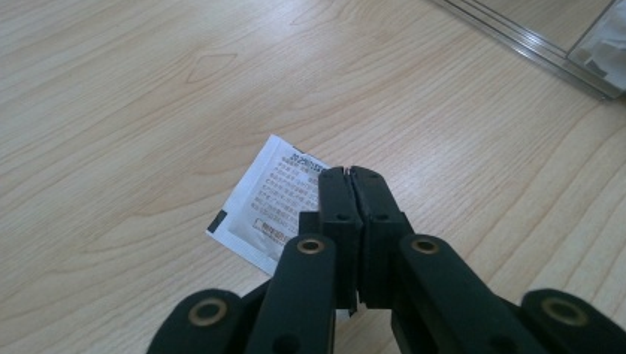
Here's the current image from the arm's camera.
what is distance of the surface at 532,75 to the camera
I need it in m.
~0.167 meters.

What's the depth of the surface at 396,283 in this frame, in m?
~0.076 meters.

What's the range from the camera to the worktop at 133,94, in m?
~0.167 meters.

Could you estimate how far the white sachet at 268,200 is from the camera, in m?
~0.137 meters.

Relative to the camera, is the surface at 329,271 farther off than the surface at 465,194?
No.

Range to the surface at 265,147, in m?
~0.150 meters.

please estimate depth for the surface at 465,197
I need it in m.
~0.136 meters.

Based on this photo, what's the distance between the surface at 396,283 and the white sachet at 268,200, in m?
~0.074 meters.

